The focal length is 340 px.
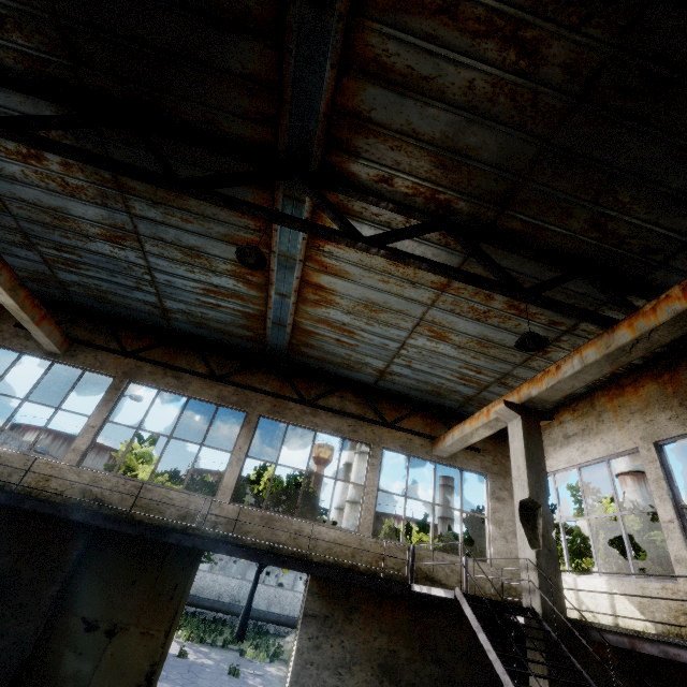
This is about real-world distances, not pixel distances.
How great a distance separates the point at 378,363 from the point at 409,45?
787 centimetres

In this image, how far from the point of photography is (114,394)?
1016 centimetres

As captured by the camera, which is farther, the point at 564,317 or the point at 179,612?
the point at 179,612

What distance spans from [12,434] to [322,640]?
53.3 m

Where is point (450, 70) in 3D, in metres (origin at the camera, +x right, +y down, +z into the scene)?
(1.43, -3.66, 4.60)

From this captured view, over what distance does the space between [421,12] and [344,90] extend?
1.31 metres

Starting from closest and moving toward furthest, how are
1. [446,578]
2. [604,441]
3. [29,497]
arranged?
[29,497]
[604,441]
[446,578]

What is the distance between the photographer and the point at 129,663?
7609mm

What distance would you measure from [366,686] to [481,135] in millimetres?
11647

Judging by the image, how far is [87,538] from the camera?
841 cm

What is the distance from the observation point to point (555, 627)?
5.59m

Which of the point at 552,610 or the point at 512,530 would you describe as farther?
the point at 512,530

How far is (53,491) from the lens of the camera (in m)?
8.66

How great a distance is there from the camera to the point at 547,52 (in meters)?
4.25

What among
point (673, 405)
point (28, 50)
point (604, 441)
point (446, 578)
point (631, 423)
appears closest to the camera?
point (28, 50)

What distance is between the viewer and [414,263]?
5602mm

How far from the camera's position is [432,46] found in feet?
14.6

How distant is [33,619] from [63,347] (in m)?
6.74

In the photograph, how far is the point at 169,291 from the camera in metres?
9.85

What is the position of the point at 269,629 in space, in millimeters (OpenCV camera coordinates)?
(-5502, 21406, 25703)

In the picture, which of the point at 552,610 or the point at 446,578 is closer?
the point at 552,610

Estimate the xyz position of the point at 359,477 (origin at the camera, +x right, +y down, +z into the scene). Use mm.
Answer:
(1981, 17009, 43719)

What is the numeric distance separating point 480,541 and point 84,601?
66.7 ft
